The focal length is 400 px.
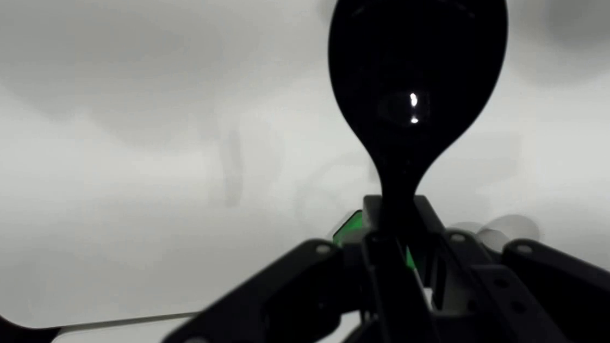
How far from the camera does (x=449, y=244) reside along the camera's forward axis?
0.122 m

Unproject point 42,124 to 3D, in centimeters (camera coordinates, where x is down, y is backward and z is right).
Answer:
(-4.8, -42.3, -26.9)

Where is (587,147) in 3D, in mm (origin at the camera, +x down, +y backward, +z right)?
(-26, -418, 304)

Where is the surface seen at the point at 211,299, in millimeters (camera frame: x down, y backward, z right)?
(166, -520, -121)

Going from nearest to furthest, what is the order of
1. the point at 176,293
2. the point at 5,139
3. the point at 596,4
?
the point at 596,4 < the point at 5,139 < the point at 176,293

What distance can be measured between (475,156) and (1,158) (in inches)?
20.04

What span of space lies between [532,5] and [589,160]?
18.5 cm

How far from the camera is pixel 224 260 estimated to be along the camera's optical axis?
0.493 metres

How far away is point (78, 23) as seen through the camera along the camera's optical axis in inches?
14.97

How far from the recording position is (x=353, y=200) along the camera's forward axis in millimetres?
454

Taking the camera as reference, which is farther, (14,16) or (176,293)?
(176,293)

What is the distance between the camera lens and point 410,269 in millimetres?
103

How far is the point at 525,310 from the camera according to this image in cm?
8.5

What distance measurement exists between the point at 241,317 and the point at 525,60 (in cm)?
39.4

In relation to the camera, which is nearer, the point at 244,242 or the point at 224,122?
the point at 224,122

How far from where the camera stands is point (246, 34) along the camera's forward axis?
37.9 centimetres

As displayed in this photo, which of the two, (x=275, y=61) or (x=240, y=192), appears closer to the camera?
(x=275, y=61)

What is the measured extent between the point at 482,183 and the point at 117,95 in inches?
15.63

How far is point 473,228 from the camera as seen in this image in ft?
1.527

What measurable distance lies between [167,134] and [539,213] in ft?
1.405

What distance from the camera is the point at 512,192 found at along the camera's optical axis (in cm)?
44.3

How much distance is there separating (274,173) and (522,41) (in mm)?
279

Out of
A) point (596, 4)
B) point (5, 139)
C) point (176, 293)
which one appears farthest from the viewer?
point (176, 293)
